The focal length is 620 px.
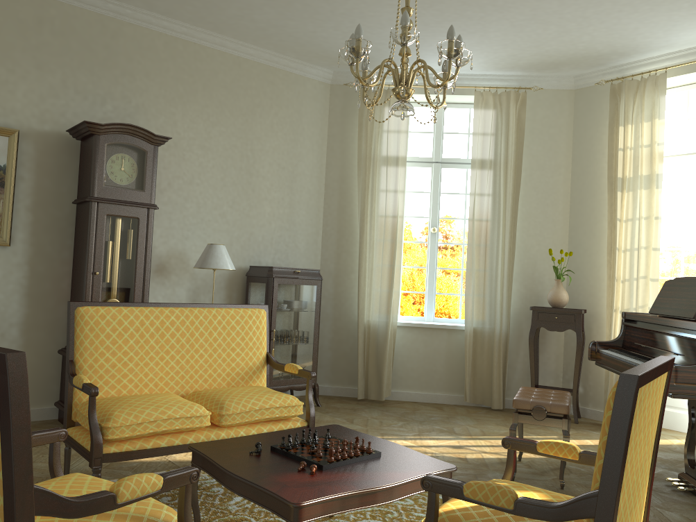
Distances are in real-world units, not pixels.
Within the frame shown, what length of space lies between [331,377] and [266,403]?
3.27 metres

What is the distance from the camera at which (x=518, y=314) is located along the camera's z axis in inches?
263

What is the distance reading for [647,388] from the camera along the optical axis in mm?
1800

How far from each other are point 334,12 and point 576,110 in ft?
9.72

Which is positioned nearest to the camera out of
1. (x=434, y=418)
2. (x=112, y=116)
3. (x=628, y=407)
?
(x=628, y=407)

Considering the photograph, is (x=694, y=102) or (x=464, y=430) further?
(x=694, y=102)

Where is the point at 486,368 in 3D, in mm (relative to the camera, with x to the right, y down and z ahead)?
(1469, 1148, 6541)

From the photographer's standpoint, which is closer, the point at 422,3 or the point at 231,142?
the point at 422,3

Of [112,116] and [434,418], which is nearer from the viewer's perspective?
[112,116]

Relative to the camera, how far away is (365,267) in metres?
6.68

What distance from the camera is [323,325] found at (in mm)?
6875

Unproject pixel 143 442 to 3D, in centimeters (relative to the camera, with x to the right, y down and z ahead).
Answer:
(-104, 93, 315)

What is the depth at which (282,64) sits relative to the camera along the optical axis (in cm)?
651

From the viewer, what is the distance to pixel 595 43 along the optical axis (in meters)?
5.70

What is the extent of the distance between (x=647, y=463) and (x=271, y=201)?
497 cm

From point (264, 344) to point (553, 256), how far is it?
3.75 meters

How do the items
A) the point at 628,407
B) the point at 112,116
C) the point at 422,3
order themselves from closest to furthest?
the point at 628,407, the point at 422,3, the point at 112,116

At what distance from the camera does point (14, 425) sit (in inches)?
55.8

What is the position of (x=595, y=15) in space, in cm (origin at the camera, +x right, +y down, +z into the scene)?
(206, -204, 513)

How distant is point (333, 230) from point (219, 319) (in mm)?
3056

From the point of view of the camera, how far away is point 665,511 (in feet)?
12.2

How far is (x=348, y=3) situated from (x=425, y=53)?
127cm

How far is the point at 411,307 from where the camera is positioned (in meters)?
7.10
